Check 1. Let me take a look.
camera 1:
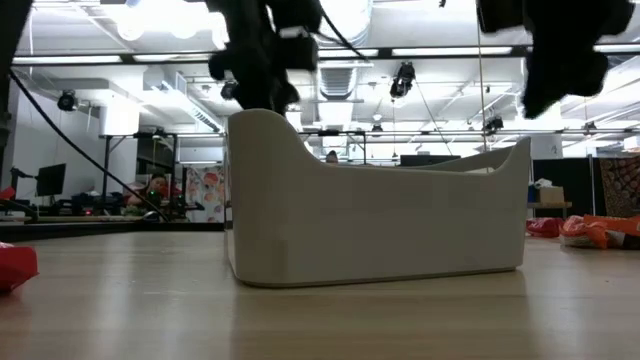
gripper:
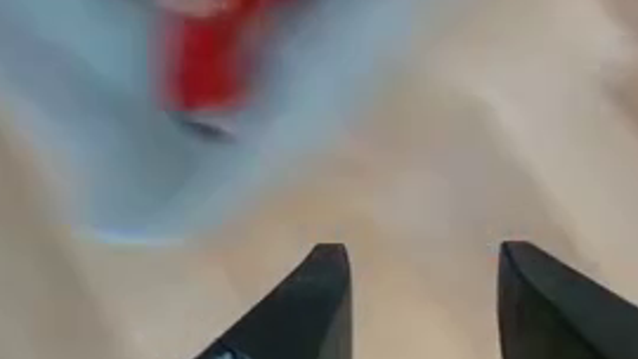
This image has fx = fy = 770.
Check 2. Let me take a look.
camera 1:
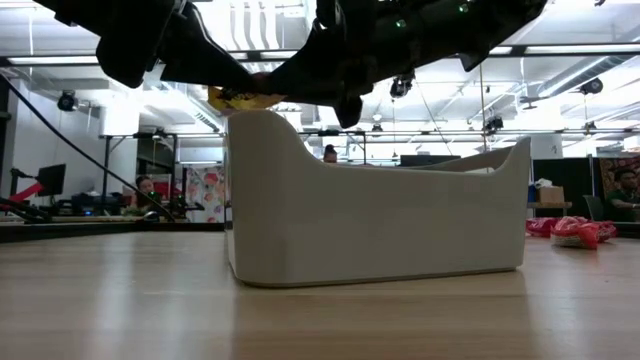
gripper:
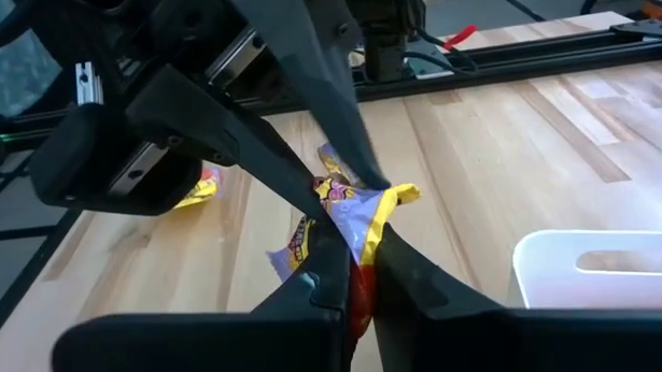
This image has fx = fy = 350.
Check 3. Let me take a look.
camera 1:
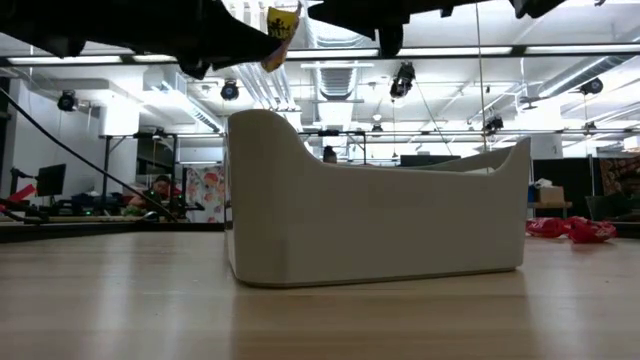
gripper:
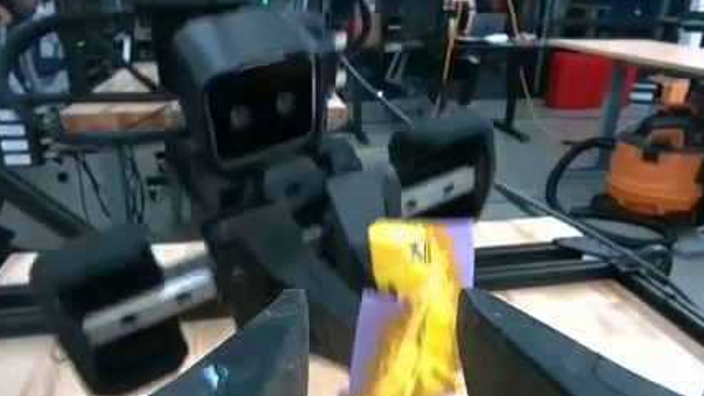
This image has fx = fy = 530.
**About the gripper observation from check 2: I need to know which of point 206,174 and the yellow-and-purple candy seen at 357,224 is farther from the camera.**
The farther one is point 206,174.

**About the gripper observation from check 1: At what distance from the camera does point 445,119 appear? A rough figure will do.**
22 centimeters or so.

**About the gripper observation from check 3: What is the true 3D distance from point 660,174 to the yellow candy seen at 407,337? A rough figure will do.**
Roughly 302 centimeters in a straight line.

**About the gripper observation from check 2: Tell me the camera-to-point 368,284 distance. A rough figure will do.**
It's roughly 9 centimeters from the lens.

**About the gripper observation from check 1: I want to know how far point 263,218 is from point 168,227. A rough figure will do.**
It comes to 3 centimeters.

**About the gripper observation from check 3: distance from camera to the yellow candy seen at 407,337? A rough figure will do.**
Estimated at 13 centimeters.

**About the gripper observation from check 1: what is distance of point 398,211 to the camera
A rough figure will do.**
Point 398,211 sits about 22 centimeters away.

